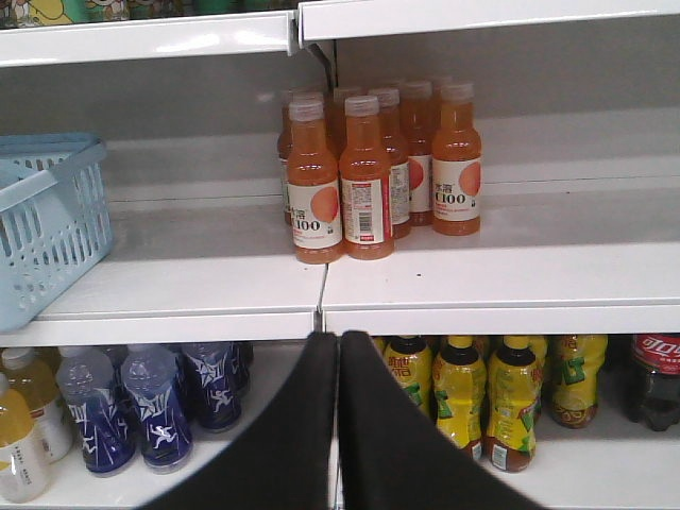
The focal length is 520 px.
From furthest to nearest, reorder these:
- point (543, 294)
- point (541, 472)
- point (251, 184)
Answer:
1. point (251, 184)
2. point (541, 472)
3. point (543, 294)

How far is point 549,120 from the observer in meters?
0.798

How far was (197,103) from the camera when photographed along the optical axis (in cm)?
82.9

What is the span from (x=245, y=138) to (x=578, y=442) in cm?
66.7

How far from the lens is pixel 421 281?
60.3cm

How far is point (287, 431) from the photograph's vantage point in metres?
0.076

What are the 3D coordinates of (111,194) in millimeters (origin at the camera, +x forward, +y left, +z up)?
(897, 383, 75)

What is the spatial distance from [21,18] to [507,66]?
2.019 feet

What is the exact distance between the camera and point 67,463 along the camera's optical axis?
77.2 cm

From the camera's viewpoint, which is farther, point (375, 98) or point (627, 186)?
point (627, 186)

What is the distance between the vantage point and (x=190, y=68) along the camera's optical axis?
80.7 cm

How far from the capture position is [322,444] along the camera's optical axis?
0.073 meters

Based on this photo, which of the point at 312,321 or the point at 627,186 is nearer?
the point at 312,321

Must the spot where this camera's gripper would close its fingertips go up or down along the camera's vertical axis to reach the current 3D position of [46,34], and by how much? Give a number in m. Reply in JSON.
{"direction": "up", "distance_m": 0.207}

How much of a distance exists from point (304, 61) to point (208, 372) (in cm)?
48.6

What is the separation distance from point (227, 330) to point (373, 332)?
0.159 m

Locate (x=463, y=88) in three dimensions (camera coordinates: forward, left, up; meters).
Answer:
(0.647, -0.156, 0.186)

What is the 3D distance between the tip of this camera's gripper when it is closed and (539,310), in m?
0.466

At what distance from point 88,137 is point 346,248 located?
368 mm

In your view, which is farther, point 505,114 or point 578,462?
point 505,114

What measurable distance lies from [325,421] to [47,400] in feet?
2.631

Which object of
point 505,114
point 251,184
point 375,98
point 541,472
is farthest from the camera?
point 251,184

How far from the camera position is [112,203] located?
898mm

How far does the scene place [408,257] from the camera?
659 mm

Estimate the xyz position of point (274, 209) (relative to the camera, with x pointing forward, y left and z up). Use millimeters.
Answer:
(851, 101, 48)

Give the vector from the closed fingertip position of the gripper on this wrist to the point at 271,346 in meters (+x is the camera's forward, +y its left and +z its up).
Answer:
(0.880, 0.125, -0.175)

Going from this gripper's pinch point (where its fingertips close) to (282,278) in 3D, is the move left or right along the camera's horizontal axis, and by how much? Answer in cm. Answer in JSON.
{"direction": "left", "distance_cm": 6.6}
